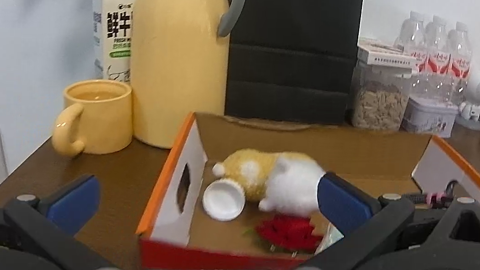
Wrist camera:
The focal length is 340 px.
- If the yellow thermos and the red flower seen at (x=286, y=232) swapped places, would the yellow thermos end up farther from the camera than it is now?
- no
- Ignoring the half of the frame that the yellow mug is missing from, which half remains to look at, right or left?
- left
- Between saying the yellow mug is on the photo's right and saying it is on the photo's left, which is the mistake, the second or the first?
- the first
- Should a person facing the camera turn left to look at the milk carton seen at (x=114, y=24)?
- no
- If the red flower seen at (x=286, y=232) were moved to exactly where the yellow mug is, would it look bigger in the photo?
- no
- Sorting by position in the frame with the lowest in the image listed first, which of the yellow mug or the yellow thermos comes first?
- the yellow mug
